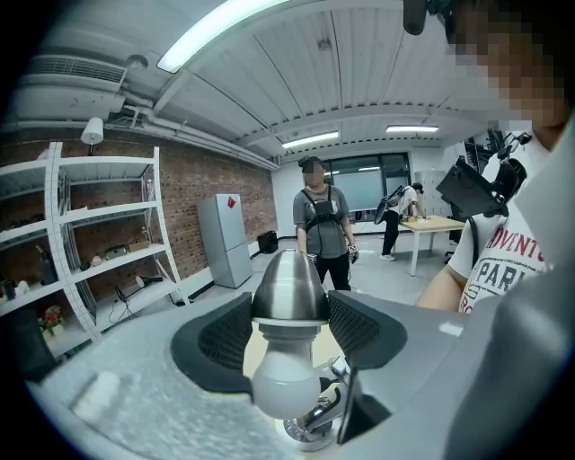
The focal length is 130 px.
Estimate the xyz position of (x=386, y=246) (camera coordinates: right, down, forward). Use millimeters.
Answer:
(1742, 318, 2032)

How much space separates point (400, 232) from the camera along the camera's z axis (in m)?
3.294

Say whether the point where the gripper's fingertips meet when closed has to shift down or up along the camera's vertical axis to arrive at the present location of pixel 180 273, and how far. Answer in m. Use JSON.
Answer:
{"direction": "down", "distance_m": 0.568}

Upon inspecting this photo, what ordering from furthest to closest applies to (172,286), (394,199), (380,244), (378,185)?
(378,185) → (380,244) → (394,199) → (172,286)

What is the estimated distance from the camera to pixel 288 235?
4.360m

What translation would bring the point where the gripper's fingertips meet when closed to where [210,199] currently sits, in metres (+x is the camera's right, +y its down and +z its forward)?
(-1.046, -0.457, 1.584)

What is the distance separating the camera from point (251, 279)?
2128 millimetres

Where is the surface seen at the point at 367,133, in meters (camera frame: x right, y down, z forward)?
(1.894, -2.218, 2.492)

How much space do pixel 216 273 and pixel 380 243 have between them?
11.366 feet

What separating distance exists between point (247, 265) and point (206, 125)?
243.8cm

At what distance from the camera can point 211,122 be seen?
168.2 cm

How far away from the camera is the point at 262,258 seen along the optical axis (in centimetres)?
301.5

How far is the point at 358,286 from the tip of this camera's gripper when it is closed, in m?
1.873

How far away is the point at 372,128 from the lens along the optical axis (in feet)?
7.328

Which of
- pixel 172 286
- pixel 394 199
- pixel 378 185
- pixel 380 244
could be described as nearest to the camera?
pixel 172 286

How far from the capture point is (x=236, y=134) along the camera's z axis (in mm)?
2243

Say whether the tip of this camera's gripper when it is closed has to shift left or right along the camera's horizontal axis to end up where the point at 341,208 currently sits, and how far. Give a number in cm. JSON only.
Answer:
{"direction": "right", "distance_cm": 46.2}

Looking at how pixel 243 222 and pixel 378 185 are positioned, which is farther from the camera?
pixel 378 185

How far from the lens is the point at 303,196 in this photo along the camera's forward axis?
1.088m

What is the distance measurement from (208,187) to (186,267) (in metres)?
1.346

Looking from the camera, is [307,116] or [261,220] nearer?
[307,116]

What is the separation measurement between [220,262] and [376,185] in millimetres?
4343

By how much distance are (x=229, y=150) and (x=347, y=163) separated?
322.6cm

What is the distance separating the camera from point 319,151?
348.4 cm

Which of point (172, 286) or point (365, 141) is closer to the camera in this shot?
point (172, 286)

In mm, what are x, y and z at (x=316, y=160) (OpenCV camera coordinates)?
(232, -526, 967)

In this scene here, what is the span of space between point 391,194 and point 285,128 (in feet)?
7.175
